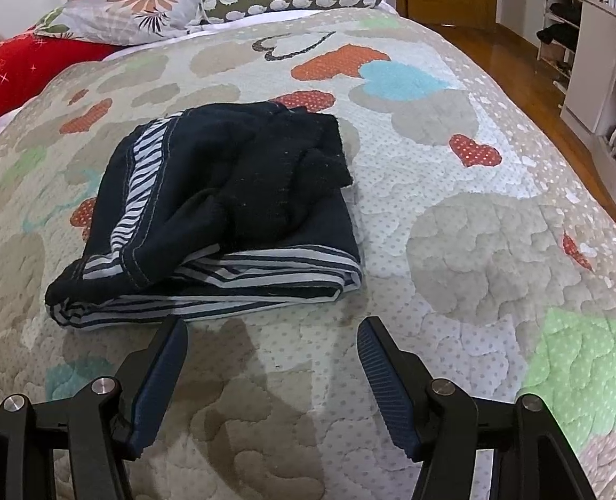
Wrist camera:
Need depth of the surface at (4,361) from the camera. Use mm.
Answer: 137
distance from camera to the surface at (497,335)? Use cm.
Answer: 13.6
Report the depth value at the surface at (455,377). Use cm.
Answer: 12.8
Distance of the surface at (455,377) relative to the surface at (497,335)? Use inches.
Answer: 1.2
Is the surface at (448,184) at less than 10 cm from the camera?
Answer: No
